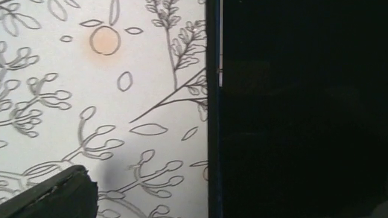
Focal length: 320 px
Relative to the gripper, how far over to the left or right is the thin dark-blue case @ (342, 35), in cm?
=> right 2.9
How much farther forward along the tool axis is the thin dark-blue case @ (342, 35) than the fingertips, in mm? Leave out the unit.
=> 24
